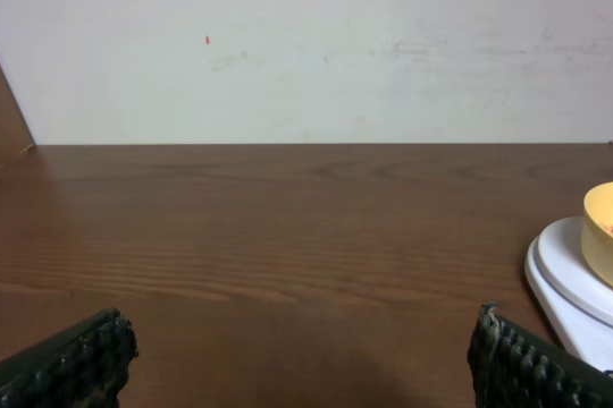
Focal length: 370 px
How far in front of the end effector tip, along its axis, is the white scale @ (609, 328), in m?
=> 0.119 m.
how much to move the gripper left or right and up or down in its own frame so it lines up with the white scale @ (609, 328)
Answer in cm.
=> Move the gripper 21.1 cm to the right and 11.6 cm down.
